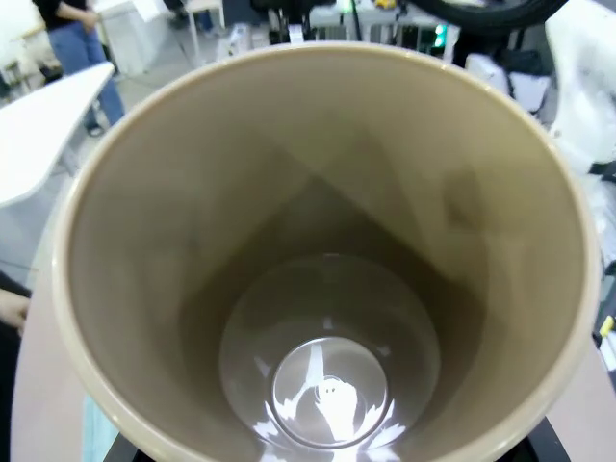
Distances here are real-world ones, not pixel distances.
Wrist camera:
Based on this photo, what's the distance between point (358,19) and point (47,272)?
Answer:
approx. 159 cm
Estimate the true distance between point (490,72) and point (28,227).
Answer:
approx. 286 cm
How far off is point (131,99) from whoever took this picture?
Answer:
approx. 261 cm
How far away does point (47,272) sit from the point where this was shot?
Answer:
approx. 34 cm
